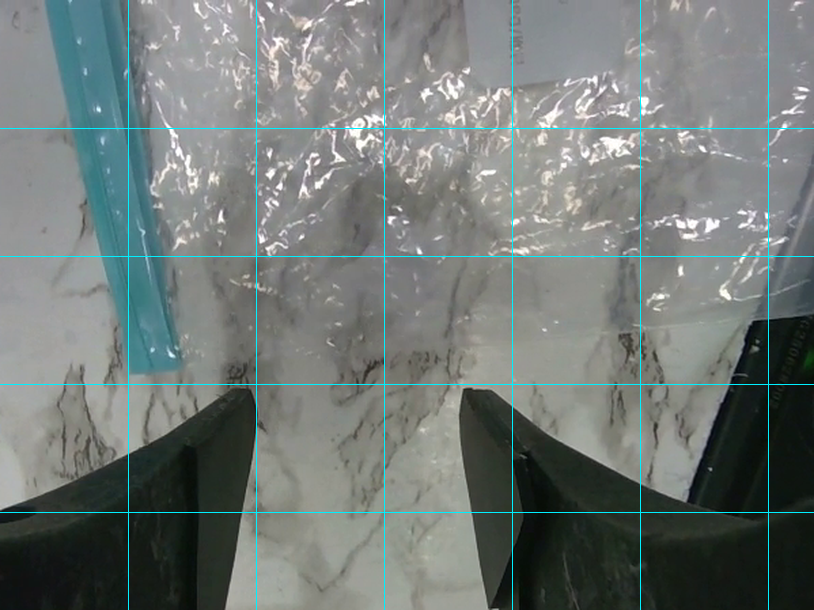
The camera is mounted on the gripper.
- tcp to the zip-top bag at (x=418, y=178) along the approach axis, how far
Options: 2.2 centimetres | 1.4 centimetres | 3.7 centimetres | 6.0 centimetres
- 6.0 centimetres
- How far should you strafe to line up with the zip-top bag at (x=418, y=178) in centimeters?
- 1.7 centimetres to the right
